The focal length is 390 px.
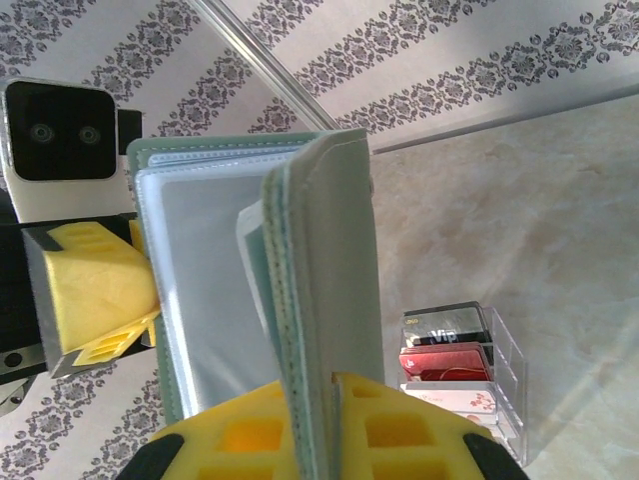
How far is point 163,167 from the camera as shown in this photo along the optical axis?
0.12 m

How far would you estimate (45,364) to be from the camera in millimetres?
173

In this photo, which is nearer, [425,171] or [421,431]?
[421,431]

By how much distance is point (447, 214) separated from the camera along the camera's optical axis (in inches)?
22.79

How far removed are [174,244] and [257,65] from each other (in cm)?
79.2

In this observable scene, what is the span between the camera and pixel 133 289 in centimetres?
12.7

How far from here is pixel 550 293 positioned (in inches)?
15.45

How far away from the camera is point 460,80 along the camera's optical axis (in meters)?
0.62

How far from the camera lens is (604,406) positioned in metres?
0.30

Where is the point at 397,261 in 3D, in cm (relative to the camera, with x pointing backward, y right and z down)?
(-59.8, 11.9, 2.6)

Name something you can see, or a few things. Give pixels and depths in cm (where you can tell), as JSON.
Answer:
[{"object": "inner clear sleeves", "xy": [201, 280]}, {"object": "reddish card", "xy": [444, 361], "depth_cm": 36.5}, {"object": "clear tray", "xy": [505, 371]}, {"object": "dark grey card", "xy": [449, 321], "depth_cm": 37.5}, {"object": "pale pink card", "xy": [449, 400], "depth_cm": 35.0}]

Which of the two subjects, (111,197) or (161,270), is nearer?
(161,270)

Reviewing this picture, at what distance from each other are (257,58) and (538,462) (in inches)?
31.87

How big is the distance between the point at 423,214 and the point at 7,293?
1.805 ft

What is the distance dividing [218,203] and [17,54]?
0.73 m

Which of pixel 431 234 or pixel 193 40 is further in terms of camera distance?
pixel 193 40

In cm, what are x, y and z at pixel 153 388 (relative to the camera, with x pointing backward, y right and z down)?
(-74.6, -31.8, 27.5)

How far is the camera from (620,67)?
0.48m
